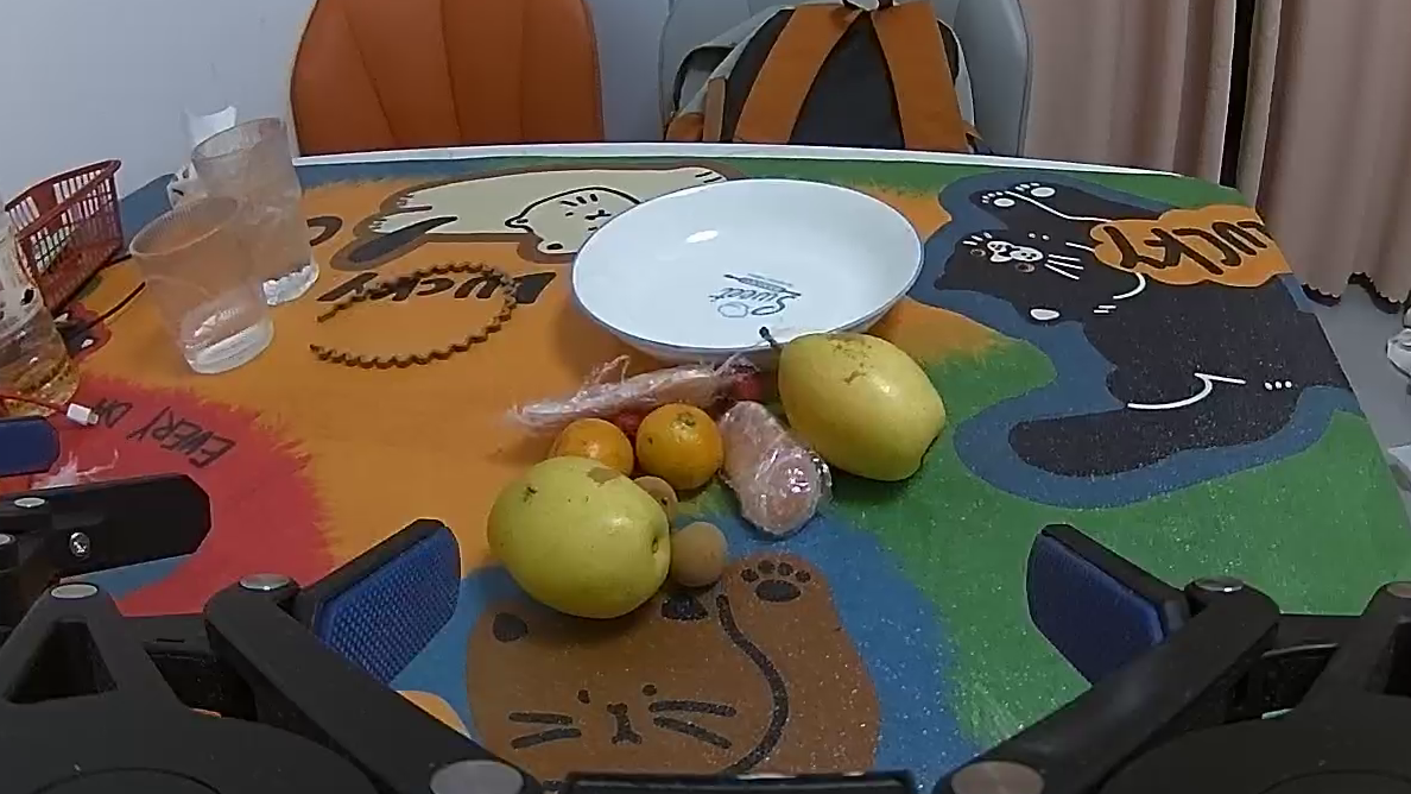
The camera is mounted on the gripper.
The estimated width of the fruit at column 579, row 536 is 2.7 in.
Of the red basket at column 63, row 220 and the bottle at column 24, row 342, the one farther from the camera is the red basket.
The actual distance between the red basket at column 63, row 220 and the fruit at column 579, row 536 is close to 25.8 in.
